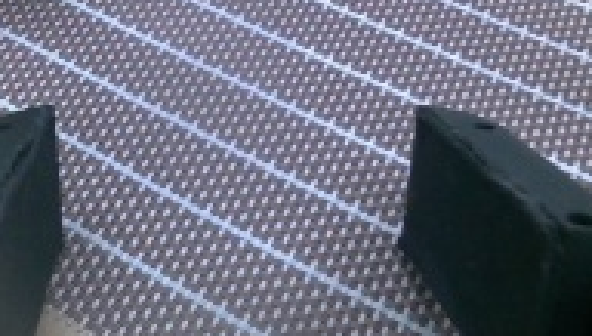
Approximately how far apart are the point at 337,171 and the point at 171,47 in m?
0.039

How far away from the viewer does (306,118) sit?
0.400 feet

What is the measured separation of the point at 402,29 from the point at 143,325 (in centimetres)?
7.5

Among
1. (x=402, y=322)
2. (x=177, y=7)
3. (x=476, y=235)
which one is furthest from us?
(x=177, y=7)

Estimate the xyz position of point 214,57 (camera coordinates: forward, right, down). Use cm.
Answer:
(12.5, -1.6, -2.1)

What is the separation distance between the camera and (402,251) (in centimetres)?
11.3

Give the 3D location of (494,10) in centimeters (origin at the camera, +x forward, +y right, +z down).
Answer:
(13.9, 3.9, -3.2)

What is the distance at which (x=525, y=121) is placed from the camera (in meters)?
0.128

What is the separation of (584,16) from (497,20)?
0.057ft

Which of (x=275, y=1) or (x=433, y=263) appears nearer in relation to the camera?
(x=433, y=263)

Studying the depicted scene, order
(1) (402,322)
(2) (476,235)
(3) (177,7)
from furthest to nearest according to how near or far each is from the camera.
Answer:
(3) (177,7), (1) (402,322), (2) (476,235)

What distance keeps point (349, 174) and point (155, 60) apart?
41mm

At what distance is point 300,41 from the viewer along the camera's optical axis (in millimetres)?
130

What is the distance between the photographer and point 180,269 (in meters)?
0.106

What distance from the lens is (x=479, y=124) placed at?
0.091m

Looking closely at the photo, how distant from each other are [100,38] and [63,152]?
0.025 metres

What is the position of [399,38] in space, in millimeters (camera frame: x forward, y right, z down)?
(133, 19, -25)

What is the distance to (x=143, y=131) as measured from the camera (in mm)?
116

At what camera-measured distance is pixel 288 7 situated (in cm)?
13.3

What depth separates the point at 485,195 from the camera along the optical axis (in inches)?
3.18

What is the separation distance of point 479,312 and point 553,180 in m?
0.018

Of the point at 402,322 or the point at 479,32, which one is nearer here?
the point at 402,322

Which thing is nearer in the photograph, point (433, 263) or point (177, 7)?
point (433, 263)
